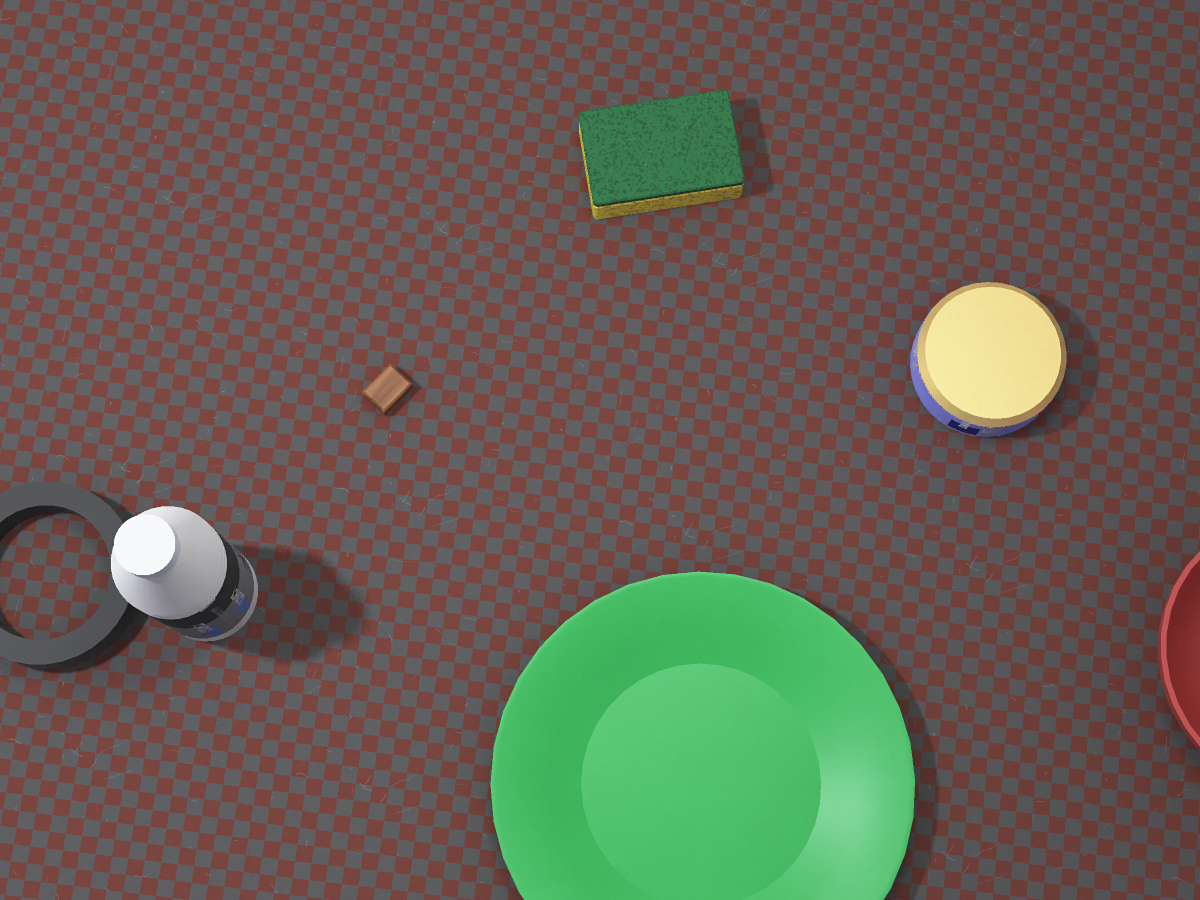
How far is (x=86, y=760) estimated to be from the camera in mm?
1166

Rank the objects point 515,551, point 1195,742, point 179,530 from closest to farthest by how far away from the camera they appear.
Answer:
point 179,530 → point 1195,742 → point 515,551

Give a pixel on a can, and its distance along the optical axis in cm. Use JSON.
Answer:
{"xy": [988, 359], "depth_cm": 117.8}

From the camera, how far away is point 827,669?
116.3cm

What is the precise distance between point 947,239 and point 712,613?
10.45 inches

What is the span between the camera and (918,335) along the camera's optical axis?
1188 mm

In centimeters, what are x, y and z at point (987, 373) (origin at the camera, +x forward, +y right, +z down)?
(117.6, 21.9, -4.3)

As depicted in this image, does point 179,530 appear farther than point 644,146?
No

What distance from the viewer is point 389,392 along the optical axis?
1197 mm

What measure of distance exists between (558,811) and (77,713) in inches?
10.89

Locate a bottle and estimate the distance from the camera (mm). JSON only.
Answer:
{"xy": [183, 573], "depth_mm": 1042}

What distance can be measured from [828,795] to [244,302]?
441 mm

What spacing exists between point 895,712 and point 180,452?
0.433 meters

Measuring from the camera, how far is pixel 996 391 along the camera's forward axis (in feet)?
3.852

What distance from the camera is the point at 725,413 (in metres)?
1.207

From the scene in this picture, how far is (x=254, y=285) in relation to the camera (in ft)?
4.008

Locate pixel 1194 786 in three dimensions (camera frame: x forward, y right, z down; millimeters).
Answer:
(1165, 333, 188)

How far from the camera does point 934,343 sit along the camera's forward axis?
118.0 cm

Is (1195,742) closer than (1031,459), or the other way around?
(1195,742)
